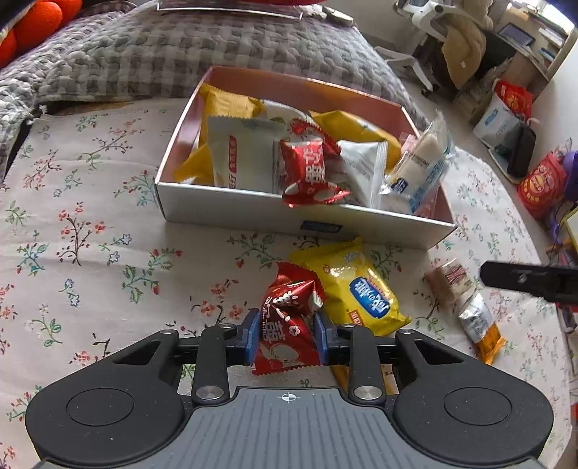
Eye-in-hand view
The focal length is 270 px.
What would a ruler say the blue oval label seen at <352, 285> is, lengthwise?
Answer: 3.4 centimeters.
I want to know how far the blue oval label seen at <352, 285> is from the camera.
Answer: 18.3 centimeters.
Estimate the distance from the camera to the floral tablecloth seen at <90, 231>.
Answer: 17.6 centimeters.
